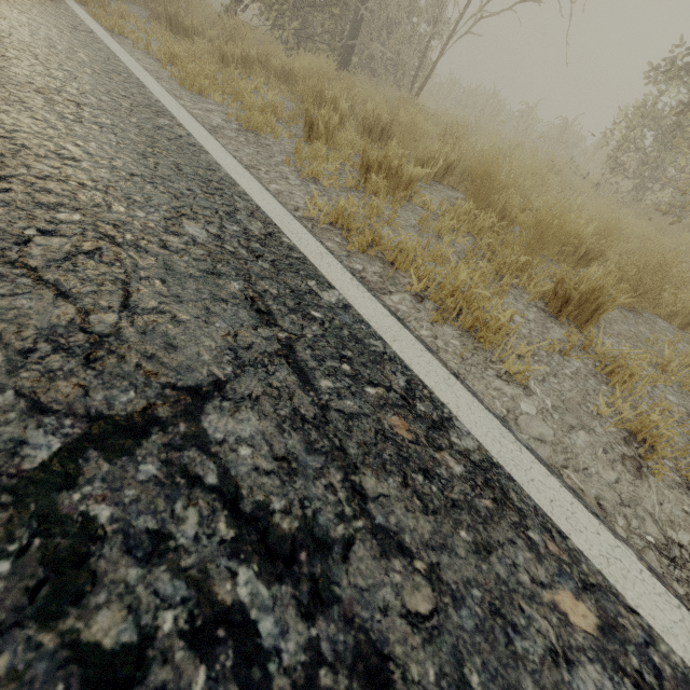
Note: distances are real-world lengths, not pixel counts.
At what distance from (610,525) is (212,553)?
45.2 inches

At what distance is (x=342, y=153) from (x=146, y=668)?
3.90 m

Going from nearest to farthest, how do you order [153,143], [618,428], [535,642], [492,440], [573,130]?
1. [535,642]
2. [492,440]
3. [618,428]
4. [153,143]
5. [573,130]

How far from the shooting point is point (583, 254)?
3377 millimetres

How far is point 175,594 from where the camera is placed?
20.1 inches

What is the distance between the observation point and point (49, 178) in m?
1.22

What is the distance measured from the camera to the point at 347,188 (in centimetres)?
300

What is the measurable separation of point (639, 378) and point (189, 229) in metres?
2.55

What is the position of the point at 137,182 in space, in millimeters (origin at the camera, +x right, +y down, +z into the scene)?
(-865, -676, 1438)

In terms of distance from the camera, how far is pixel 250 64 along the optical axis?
19.3 ft

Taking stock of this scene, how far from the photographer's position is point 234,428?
748 mm

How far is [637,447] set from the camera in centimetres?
153

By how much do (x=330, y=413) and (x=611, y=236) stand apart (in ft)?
13.1

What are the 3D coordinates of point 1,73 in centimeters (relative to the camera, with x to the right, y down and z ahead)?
(-178, -141, 179)

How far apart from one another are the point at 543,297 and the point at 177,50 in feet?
17.3

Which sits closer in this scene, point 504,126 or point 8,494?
point 8,494

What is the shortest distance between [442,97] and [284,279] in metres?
20.7

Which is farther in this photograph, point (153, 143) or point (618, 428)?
point (153, 143)

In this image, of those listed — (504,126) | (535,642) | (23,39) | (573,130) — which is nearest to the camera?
(535,642)

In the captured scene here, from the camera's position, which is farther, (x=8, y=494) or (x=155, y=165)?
(x=155, y=165)

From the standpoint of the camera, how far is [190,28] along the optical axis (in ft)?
21.0

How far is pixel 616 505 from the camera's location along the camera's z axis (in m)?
1.17

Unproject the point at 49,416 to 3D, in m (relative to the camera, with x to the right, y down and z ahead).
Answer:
(-0.54, 0.13, 0.63)
